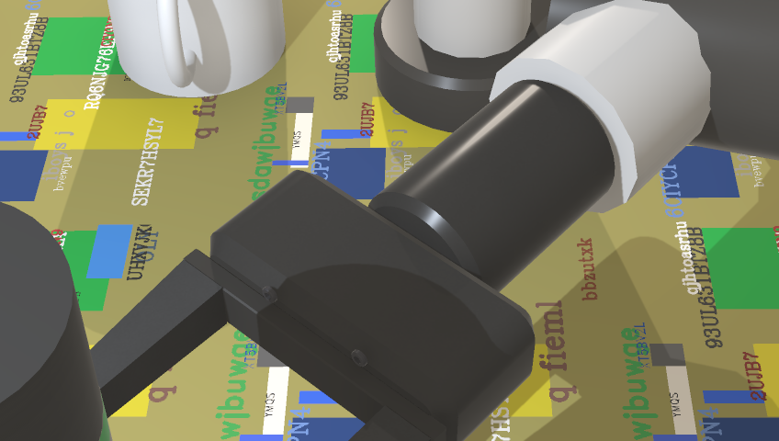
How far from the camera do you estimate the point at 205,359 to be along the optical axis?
64.3 centimetres

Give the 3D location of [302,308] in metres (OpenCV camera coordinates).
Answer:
(-0.024, 0.024, 0.413)

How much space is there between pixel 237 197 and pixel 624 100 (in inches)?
11.88

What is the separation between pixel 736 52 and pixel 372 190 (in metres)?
0.28

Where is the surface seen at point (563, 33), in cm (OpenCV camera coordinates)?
(5.5, -6.0, 47.2)

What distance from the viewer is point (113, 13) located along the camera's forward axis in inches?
30.02

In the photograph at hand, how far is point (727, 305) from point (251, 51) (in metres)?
0.28

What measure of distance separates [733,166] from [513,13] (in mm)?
131

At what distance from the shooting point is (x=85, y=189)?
2.375 feet

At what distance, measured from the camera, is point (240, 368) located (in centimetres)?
63.9

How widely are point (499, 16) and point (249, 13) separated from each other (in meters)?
0.13

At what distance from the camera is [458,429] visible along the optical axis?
0.40 meters

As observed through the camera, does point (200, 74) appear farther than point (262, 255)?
Yes

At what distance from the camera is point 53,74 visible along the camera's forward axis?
2.591 ft

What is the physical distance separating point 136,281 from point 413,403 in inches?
12.11

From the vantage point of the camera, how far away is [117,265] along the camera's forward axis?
0.69 meters

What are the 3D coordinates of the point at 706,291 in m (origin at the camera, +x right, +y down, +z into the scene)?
(0.142, 0.032, 0.664)

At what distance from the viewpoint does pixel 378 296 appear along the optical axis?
1.351 ft

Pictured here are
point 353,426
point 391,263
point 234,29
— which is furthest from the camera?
point 234,29

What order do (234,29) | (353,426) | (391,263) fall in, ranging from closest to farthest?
1. (391,263)
2. (353,426)
3. (234,29)

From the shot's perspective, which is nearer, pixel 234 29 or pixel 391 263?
pixel 391 263

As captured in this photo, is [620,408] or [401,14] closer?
[620,408]

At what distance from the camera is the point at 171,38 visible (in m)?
0.70
